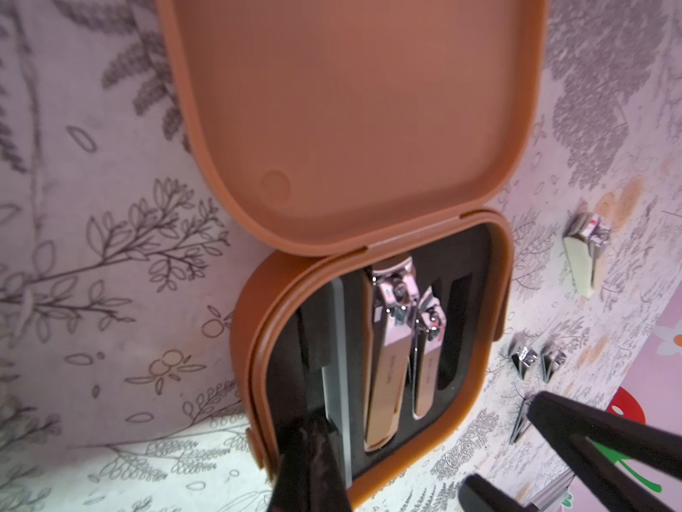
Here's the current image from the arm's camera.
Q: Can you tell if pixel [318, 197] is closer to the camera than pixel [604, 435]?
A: Yes
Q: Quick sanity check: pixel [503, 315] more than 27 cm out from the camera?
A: No
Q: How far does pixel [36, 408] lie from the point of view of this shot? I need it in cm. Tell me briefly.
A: Estimated at 5.5 cm.
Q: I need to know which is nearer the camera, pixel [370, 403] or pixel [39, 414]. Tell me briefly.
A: Should be pixel [39, 414].
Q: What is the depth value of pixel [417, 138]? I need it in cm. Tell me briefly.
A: Around 8.2 cm.
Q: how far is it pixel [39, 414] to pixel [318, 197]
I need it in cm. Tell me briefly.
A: I get 7.8 cm.
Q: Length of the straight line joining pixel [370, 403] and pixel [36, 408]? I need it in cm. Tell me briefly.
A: It comes to 9.1 cm.
